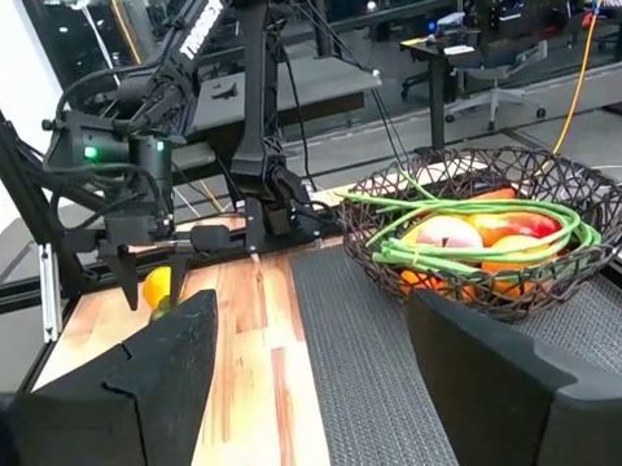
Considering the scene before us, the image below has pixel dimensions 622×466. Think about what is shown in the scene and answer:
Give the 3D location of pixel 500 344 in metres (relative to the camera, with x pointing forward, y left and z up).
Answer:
(0.075, -0.032, -0.019)

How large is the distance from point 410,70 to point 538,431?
4.162 meters

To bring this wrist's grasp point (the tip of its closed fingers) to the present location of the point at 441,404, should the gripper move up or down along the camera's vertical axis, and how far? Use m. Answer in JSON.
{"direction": "down", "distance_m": 0.018}

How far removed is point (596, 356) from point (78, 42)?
387.8 centimetres

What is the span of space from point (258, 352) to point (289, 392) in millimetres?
76

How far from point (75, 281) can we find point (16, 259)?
2797 millimetres

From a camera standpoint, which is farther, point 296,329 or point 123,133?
point 296,329

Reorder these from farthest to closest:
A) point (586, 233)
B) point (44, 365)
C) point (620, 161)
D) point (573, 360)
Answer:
point (620, 161)
point (44, 365)
point (586, 233)
point (573, 360)

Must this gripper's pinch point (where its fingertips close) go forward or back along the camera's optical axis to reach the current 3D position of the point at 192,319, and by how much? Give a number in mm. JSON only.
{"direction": "back", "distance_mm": 26}

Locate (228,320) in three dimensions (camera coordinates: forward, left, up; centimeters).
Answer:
(57.0, 11.4, -12.0)

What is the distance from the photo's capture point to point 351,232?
0.580 meters

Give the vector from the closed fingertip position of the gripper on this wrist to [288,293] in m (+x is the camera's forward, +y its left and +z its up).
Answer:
(0.488, 0.035, -0.067)

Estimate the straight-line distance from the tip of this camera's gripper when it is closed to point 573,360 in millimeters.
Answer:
56

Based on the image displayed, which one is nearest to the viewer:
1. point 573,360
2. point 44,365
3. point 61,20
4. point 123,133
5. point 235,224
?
point 573,360

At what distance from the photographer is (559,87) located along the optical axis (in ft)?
12.191

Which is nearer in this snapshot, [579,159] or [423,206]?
[423,206]

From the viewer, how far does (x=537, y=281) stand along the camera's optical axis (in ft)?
1.311

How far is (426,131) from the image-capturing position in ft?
11.198

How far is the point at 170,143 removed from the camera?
47.6cm

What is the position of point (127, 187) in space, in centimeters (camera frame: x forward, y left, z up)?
(44.9, 20.3, 5.1)

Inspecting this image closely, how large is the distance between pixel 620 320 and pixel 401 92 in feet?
12.420

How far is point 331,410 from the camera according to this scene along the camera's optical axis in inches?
16.61

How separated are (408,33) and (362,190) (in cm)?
355.2

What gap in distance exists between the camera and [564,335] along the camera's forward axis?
45.4 cm

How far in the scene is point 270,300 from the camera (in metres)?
0.590

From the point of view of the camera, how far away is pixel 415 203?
1.945ft

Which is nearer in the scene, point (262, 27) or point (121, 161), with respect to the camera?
point (121, 161)
